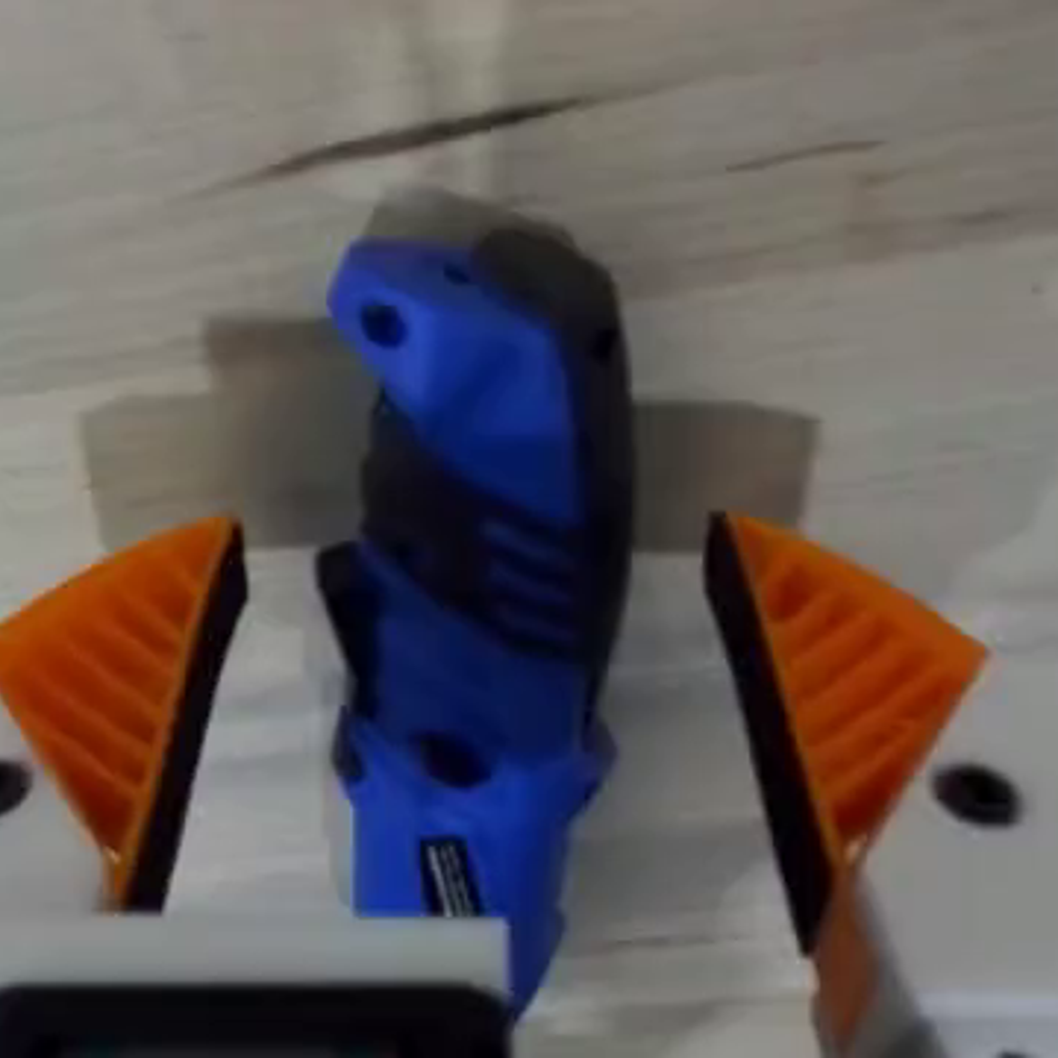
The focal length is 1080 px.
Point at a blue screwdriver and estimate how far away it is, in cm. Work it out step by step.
Location: (477, 636)
Edges: (328, 605), (619, 618)
Size in pixels = √((619 − 328)² + (618 − 605)²) = 291 px
True size ≈ 5.2 cm
Depth = focal length × true size / size in pixels = 1080 × 5.2 / 291 = 19.3 cm
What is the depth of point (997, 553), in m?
0.22
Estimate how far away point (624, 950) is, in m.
0.30
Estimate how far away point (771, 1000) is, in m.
0.31
